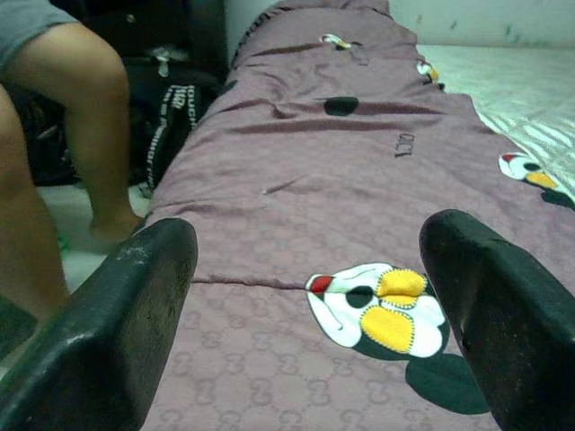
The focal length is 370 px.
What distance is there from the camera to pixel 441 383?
219 mm

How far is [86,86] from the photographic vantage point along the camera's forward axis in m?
0.656

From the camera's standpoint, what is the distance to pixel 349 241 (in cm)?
32.6

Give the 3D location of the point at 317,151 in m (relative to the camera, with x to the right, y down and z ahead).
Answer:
(0.037, -0.085, 0.492)

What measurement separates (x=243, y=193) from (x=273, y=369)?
218mm

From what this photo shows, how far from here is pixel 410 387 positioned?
0.216 metres

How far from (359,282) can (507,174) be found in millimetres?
287

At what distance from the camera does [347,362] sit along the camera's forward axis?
0.761ft

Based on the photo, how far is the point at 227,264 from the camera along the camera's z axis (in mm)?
310

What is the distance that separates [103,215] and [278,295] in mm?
714

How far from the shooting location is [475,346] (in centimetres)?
7.6

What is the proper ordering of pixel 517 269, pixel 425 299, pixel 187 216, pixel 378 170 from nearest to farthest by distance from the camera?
pixel 517 269 → pixel 425 299 → pixel 187 216 → pixel 378 170

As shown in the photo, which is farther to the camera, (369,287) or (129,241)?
(369,287)

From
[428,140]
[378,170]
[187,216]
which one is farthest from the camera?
[428,140]

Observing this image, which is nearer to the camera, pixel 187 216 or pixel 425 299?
pixel 425 299

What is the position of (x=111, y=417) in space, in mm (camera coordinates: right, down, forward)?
(-30, 34, 61)

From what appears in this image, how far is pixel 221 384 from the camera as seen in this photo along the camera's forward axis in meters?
0.213

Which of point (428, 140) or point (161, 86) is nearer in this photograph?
point (428, 140)

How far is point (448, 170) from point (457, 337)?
409 mm

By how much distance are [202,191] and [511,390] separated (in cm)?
38.2

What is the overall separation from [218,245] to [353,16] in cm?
104.8

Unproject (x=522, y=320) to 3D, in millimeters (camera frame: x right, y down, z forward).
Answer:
(39, 18, 62)

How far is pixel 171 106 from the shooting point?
39.40 inches
